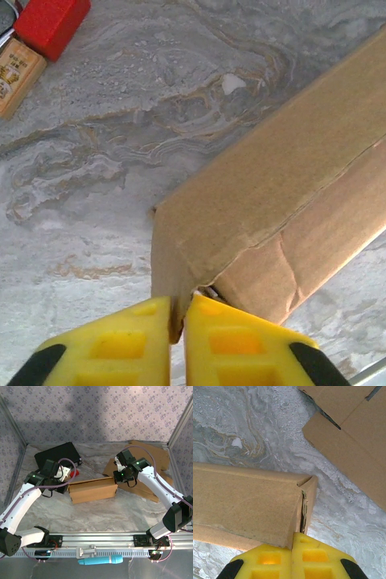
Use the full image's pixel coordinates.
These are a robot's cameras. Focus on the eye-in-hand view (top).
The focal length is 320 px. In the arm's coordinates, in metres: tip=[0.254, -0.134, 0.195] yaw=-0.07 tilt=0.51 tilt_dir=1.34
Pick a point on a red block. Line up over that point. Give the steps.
Red block: pixel (53, 22)
Going straight down, the gripper lands at: (157, 245)
Offset right in the picture ≈ -0.080 m
Offset up in the picture ≈ 0.175 m
Picture right, in the arm's axes = (cos(yaw), sin(yaw)) = (cos(-0.07), sin(-0.07)) = (0.998, -0.070)
Picture up, in the arm's axes = (-sin(yaw), cos(yaw)) = (0.070, 0.998)
Move = offset right · picture right + offset up · picture up = -0.080 · (0.998, -0.070) + 0.175 · (0.070, 0.998) = (-0.068, 0.180) m
Target = tip + move = (0.254, -0.134) + (-0.068, 0.180) = (0.186, 0.046) m
Length of the move = √((-0.068)² + 0.180²) = 0.192 m
Lined up before moving (within 0.02 m)? 0.192 ≥ 0.02, so no
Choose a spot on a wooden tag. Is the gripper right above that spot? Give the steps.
Wooden tag: pixel (8, 76)
Going straight down, the gripper lands at: (157, 245)
Offset right in the picture ≈ -0.120 m
Offset up in the picture ≈ 0.139 m
Picture right, in the arm's axes = (cos(yaw), sin(yaw)) = (cos(-0.07), sin(-0.07)) = (0.998, -0.070)
Picture up, in the arm's axes = (-sin(yaw), cos(yaw)) = (0.070, 0.998)
Move = offset right · picture right + offset up · picture up = -0.120 · (0.998, -0.070) + 0.139 · (0.070, 0.998) = (-0.110, 0.147) m
Target = tip + move = (0.254, -0.134) + (-0.110, 0.147) = (0.144, 0.013) m
Length of the move = √((-0.110)² + 0.147²) = 0.184 m
Lined up (within 0.02 m)? 0.184 ≥ 0.02, so no
